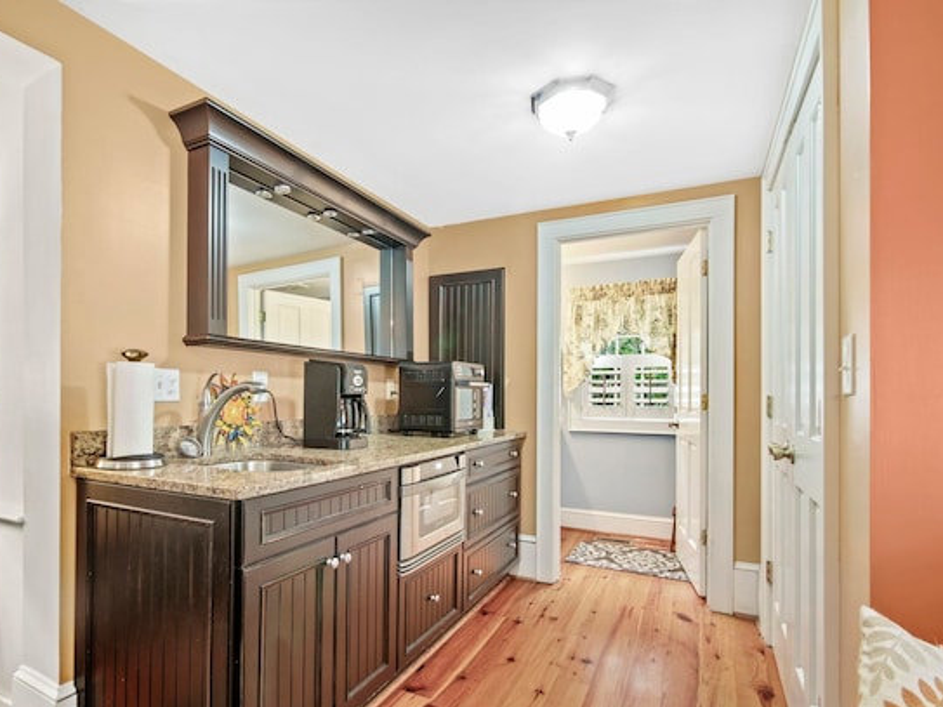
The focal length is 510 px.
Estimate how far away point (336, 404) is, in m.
2.133
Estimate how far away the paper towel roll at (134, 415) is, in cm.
155.3
